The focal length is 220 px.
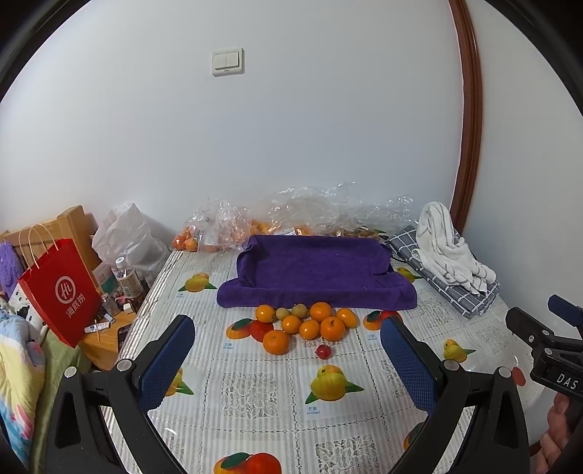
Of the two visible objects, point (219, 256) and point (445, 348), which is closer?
point (445, 348)

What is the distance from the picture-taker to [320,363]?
12.43 inches

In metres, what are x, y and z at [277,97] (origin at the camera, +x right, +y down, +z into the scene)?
(-0.028, -0.424, 0.502)

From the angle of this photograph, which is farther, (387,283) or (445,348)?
(387,283)

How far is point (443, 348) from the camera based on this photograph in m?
0.311

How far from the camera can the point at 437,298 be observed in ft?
1.388

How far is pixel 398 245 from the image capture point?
0.552 meters

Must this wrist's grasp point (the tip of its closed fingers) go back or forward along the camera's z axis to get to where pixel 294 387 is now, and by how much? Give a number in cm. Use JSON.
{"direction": "forward", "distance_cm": 14.9}

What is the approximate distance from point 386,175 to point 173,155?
65.7cm

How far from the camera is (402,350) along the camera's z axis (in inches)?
3.29

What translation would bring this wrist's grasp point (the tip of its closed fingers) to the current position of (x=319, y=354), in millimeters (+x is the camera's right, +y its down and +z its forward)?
(49, 121, 186)

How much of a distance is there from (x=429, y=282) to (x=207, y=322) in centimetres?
49.9

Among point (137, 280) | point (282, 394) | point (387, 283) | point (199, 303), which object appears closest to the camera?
point (282, 394)

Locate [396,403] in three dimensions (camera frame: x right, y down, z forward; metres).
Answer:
(0.156, 0.216, 0.241)

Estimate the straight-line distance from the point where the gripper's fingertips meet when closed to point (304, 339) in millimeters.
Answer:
242

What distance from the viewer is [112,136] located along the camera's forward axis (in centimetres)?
49.8

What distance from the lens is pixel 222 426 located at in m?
0.221

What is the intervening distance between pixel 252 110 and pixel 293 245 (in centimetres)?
39.1

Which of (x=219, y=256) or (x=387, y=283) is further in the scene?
(x=219, y=256)

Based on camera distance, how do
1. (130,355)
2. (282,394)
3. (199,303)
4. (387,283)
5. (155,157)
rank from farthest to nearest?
(155,157), (387,283), (199,303), (130,355), (282,394)

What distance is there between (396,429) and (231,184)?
27.08 inches

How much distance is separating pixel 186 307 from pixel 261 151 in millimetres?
451

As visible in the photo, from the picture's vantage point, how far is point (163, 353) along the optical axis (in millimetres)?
73

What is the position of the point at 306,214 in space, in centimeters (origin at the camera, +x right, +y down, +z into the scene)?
(5.0, -10.7, 61.3)

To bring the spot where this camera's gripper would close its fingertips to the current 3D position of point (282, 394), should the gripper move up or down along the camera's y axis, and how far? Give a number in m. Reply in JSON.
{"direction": "down", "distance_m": 0.162}

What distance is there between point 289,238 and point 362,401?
41.7 centimetres

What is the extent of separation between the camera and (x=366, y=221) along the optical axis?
0.561 metres
